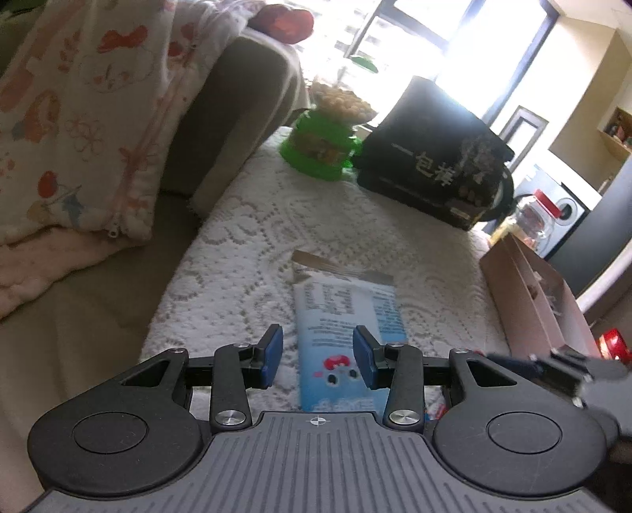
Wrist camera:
Work out how far pixel (x=286, y=118) is from the camera's viewpoint. Answer in mm. Number only.
328
How much farther from the viewer is pixel (x=285, y=84) than pixel (x=232, y=204), in mm? Number only.
44
Pixel (x=279, y=98) — depth, in mm? Number only.
283
How far back from the lens is pixel (x=365, y=95), in mm? Number only.
298
Estimate depth: pixel (x=301, y=175). Answer in mm. Number only.
320
